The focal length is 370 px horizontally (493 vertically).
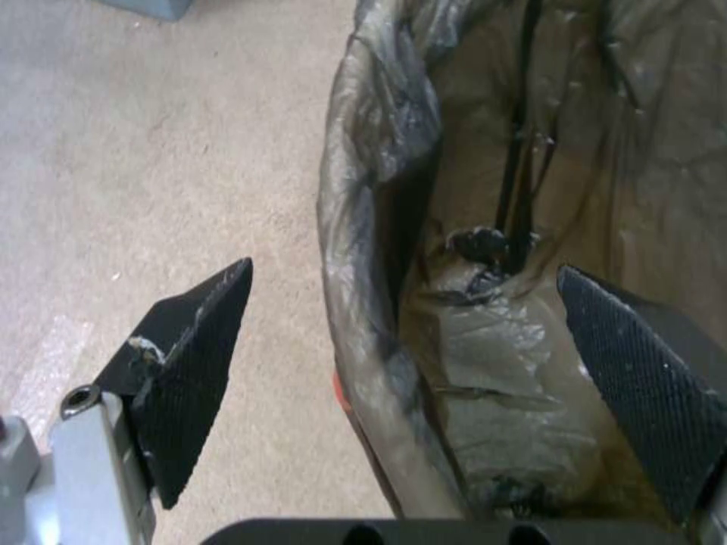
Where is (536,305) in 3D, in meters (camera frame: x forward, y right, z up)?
(0.359, 0.168, -0.021)

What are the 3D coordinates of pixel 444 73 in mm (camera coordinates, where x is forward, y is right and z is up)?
(175, 38, 72)

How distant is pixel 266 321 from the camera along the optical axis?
1.223 feet

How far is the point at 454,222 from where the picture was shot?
322 mm

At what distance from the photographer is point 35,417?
1.151ft

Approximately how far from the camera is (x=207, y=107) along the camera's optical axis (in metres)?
0.47

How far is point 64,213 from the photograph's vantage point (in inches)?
16.66

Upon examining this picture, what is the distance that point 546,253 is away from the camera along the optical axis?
33.6 centimetres

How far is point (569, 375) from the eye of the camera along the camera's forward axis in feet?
1.12

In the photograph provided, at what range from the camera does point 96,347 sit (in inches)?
14.57

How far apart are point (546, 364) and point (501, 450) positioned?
0.08 m

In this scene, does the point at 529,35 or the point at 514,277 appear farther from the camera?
the point at 514,277

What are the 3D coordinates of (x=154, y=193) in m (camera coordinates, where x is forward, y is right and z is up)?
(0.429, -0.246, 0.073)

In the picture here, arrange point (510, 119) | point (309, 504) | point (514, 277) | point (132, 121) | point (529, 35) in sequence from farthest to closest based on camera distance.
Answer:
1. point (132, 121)
2. point (514, 277)
3. point (309, 504)
4. point (510, 119)
5. point (529, 35)

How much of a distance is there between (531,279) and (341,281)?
0.30 meters

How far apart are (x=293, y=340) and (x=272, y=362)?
0.03 meters

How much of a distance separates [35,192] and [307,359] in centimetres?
37.0

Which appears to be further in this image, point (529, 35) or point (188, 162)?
point (188, 162)

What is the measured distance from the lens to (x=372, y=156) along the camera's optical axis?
4.76 inches

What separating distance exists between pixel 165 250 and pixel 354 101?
13.96 inches

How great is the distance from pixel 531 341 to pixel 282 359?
0.24 m

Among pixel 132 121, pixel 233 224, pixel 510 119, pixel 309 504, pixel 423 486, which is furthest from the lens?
pixel 132 121

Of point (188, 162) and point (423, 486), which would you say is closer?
point (423, 486)
